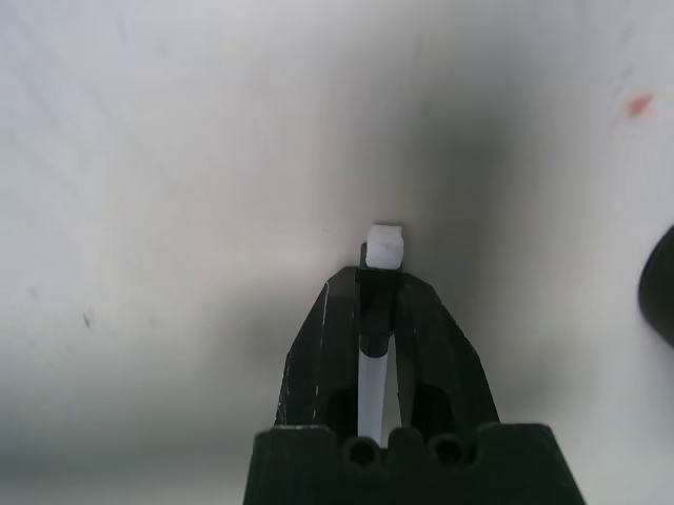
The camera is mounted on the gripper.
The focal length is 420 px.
1. Determine whether the surface at (140,346) is positioned farther from the camera than the surface at (608,31). Answer yes or no.
Yes.
2. Work out how far the white pen at (383,243) is from the camera's viewpoint.
Roughly 11.3 cm.
3. Quick sanity check: the surface at (600,236) more than 30 cm out from the camera? Answer yes or no.
No.
